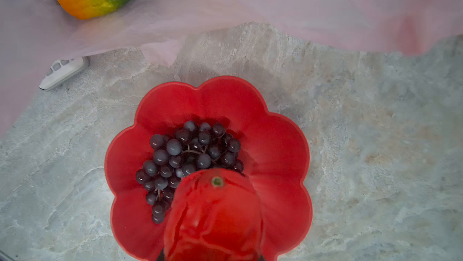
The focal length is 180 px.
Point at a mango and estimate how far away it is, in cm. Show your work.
Location: (210, 238)
Endpoints: (163, 238), (262, 240)
Size in the image = sqrt((262 - 163)^2 + (240 - 238)^2) = 99 px
True size: about 3.8 cm
Depth = focal length * true size / size in the image = 180 * 3.8 / 99 = 6.9 cm
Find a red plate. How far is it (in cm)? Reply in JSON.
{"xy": [281, 152], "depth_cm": 22.9}
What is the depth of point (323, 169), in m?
0.262
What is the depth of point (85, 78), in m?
0.276
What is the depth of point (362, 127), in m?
0.255
